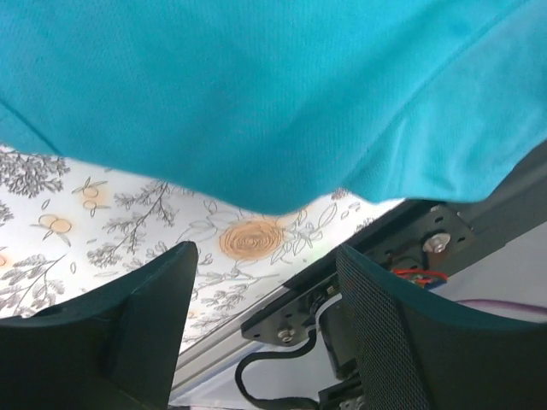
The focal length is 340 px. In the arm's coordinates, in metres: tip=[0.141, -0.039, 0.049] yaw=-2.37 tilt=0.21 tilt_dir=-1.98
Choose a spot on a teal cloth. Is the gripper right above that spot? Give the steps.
Teal cloth: at (259, 104)
Spot straight below the gripper: (252, 199)
Gap right in the image ≈ 0.005 m
Gap up in the image ≈ 0.050 m
Image right, in the arm's axes = (cos(yaw), sin(yaw)) = (cos(-2.37), sin(-2.37)) = (-0.717, -0.697)
Image up, in the arm's axes = (-sin(yaw), cos(yaw)) = (0.697, -0.717)
Move = gap right · image right + gap up · image up = 0.005 · (-0.717, -0.697) + 0.050 · (0.697, -0.717) = (0.031, -0.039) m
Target = tip + move = (0.141, -0.039) + (0.031, -0.039) = (0.172, -0.078) m
Distance to move = √(0.031² + (-0.039)²) = 0.050 m
Lined up (within 0.02 m)? 0.050 ≥ 0.02, so no
